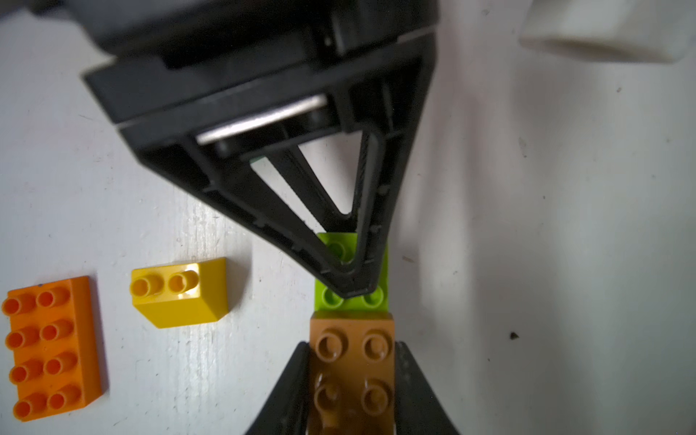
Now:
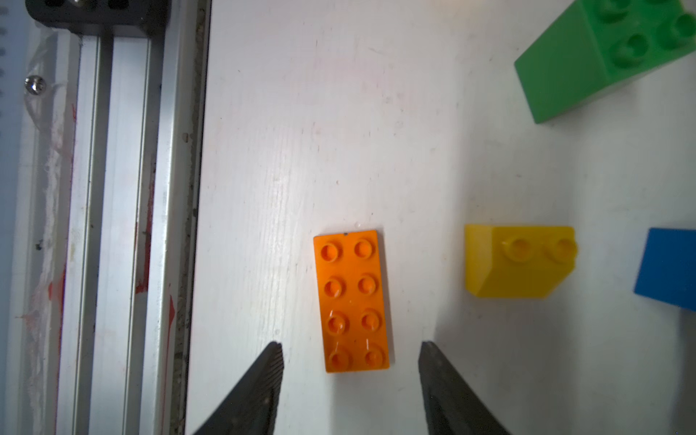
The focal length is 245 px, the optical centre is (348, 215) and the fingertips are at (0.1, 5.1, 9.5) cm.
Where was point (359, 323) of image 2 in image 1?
[44, 368]
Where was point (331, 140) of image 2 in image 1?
[42, 197]
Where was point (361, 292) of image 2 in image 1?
[45, 339]
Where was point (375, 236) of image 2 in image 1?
[74, 283]
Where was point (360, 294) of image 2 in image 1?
[45, 341]
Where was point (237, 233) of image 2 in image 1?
out of view
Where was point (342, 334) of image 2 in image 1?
[25, 382]
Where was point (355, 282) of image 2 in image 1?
[40, 330]
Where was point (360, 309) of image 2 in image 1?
[46, 355]
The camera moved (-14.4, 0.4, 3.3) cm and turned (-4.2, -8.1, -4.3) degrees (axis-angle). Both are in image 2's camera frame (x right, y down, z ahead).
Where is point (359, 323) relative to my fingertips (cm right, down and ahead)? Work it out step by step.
Same point in image 1: (44, 368)
Lens distortion: small
Corrected for the turn = (44, 368) rotated by (4.2, 8.1, 4.3) degrees = (120, 307)
Disparity in x = 120 − 359 = -239 px
Pixels from centre = 120 − 348 = -228 px
Depth = (focal length × move right − pixels from centre × move ahead) ÷ disparity = (245 × (-14.4) − (-228) × 3.3) ÷ (-239) = (-3528 − (-752.4)) ÷ (-239) = -2775.6 ÷ (-239) = 11.6 cm
Right of the camera ≈ 0.5 cm
Down from the camera ≈ 4.8 cm
From the fingertips = (right, down, depth) − fingertips = (0.5, 4.8, 11.6) − (0.1, 5.1, 9.5) = (0.4, -0.3, 2.1) cm
Would closing now pinch that exact spot? no
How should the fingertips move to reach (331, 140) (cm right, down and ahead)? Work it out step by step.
Same point in image 1: (42, 197)
Lens distortion: small
Corrected for the turn = (42, 197) rotated by (4.2, 8.1, 4.3) degrees = (118, 164)
Disparity in x = 118 − 331 = -213 px
Pixels from centre = 118 − 348 = -230 px
Depth = (focal length × move right − pixels from centre × move ahead) ÷ disparity = (245 × (-14.4) − (-230) × 3.3) ÷ (-213) = (-3528 − (-759)) ÷ (-213) = -2769 ÷ (-213) = 13.0 cm
Right of the camera ≈ -0.9 cm
Down from the camera ≈ -3.7 cm
From the fingertips = (right, down, depth) − fingertips = (-0.9, -3.7, 13.0) − (0.1, 5.1, 9.5) = (-1.0, -8.8, 3.5) cm
Would closing now pinch that exact spot? no
